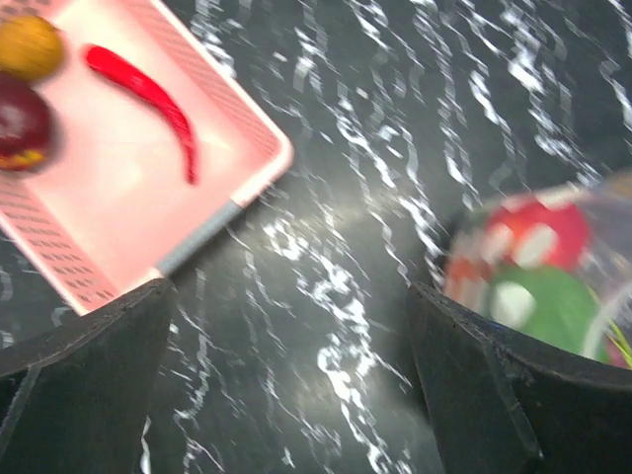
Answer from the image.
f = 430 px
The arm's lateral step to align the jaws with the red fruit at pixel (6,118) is 9.2 in left.
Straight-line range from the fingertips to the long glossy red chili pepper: 13.8 in.
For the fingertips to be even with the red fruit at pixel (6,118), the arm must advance 8.6 in.
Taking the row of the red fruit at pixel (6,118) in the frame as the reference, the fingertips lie below it.
